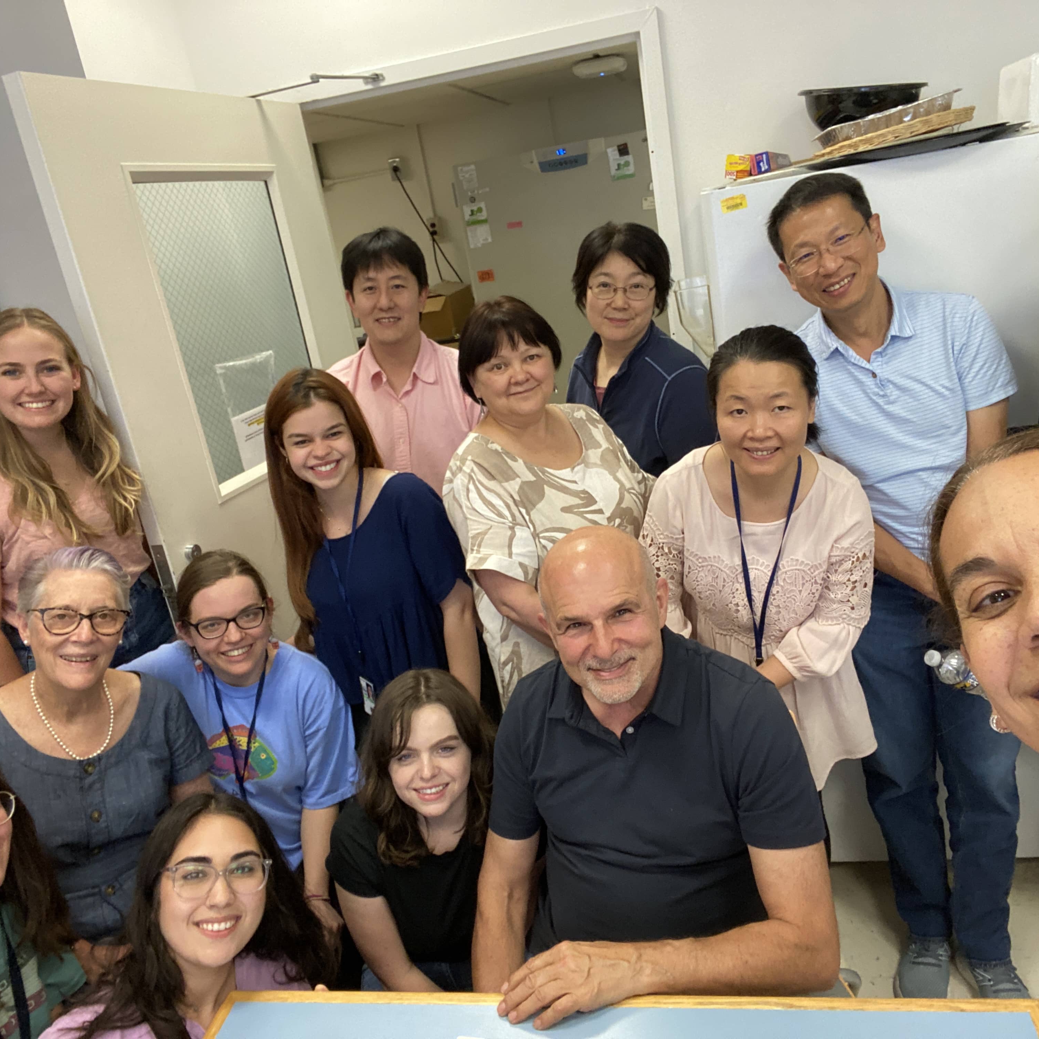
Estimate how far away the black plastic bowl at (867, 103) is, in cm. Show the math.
Edge pixels: (798, 94), (926, 85)
Physical span: about 35.1 cm
Span in pixels = sqrt((926 - 798)^2 + (94 - 85)^2) = 128 px
Focal length: about 820 px
Distance from the camera = focal length * physical span / span in pixels = 820 * 35.1 / 128 = 224.9 cm
